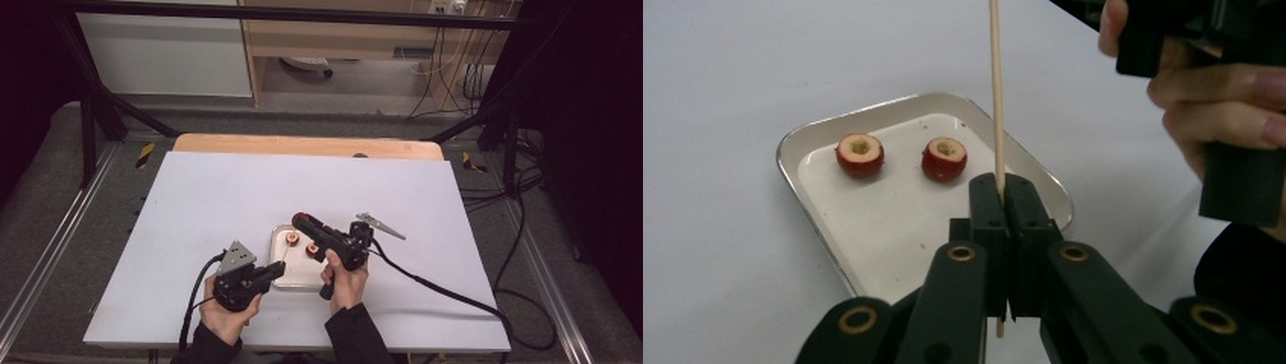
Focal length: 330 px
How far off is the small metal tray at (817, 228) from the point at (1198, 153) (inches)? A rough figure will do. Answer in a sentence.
It comes to 7 inches.
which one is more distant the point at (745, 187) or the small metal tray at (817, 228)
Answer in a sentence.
The point at (745, 187), it's more distant.
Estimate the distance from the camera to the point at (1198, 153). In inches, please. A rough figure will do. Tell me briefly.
Somewhere near 5 inches.
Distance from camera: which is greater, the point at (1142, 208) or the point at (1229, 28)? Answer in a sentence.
I think the point at (1142, 208).
